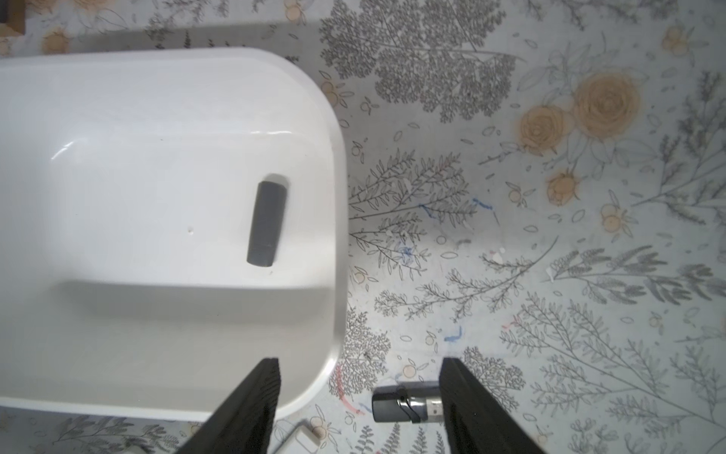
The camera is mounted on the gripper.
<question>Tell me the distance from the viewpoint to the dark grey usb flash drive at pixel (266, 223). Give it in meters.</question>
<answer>Close to 0.174 m.</answer>
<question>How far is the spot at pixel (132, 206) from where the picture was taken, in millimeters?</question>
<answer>The spot at pixel (132, 206) sits about 189 mm away.</answer>
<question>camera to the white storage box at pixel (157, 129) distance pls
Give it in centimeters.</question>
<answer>About 18.3 cm.</answer>
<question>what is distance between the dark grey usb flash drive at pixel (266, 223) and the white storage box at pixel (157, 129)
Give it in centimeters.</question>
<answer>Around 10.4 cm.</answer>
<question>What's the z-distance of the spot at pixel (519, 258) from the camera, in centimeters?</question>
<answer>It's roughly 17.2 cm from the lens.</answer>
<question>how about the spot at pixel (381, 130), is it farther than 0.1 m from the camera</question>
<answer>yes</answer>
